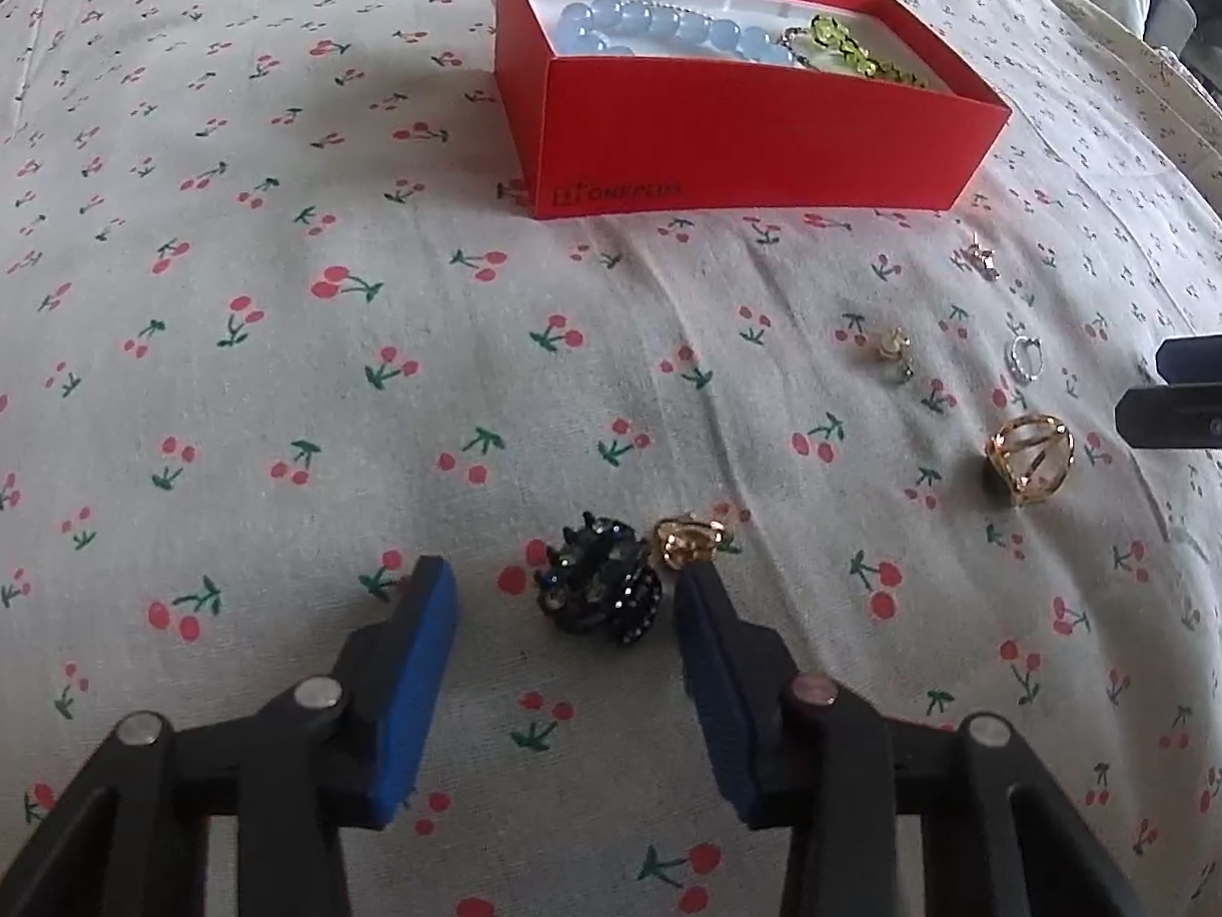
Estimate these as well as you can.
> In the camera's frame, with x forward, y left, z up, what is the (x, y, z) position of the black charm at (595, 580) in centimetres?
11.4, -0.7, -3.0
